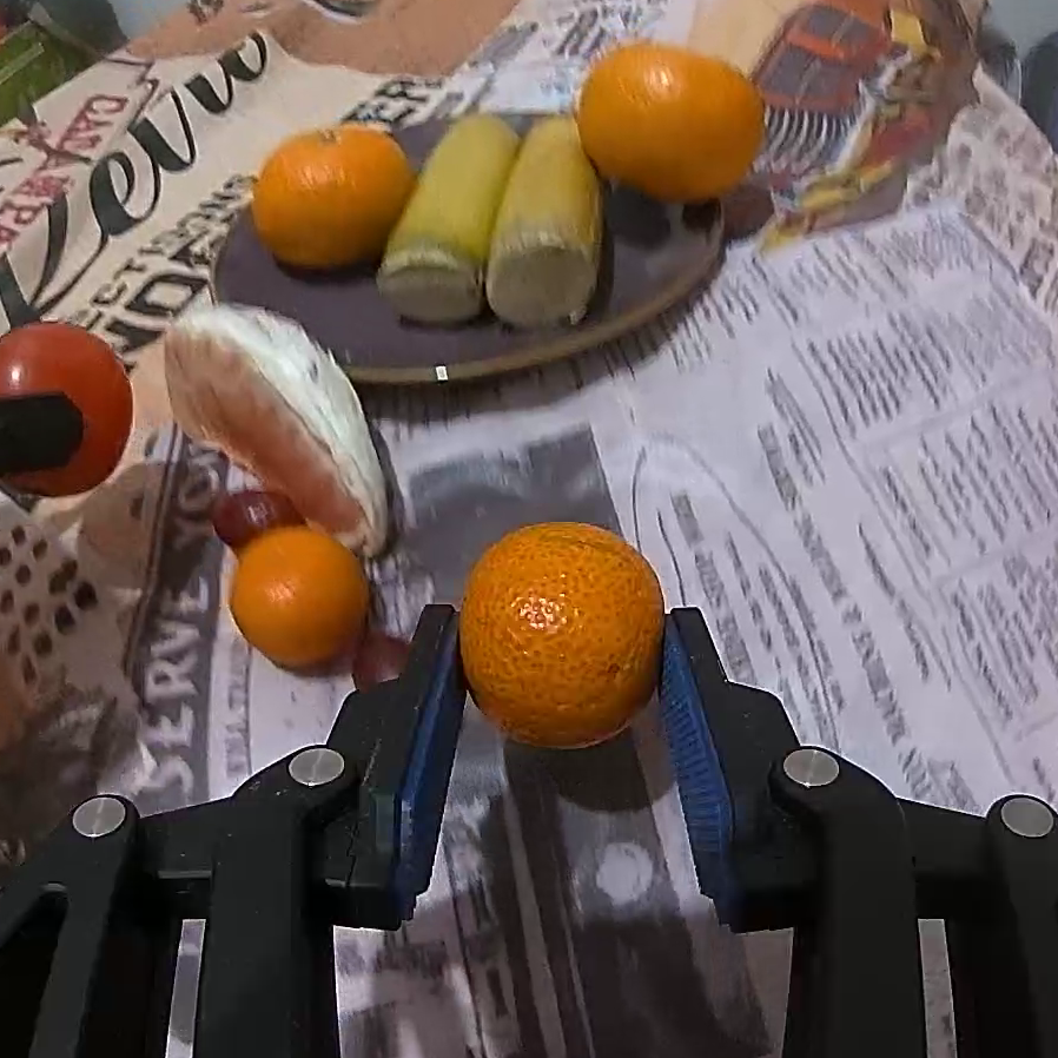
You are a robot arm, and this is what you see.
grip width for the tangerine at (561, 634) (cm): 3.1
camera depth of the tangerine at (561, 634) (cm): 10.4
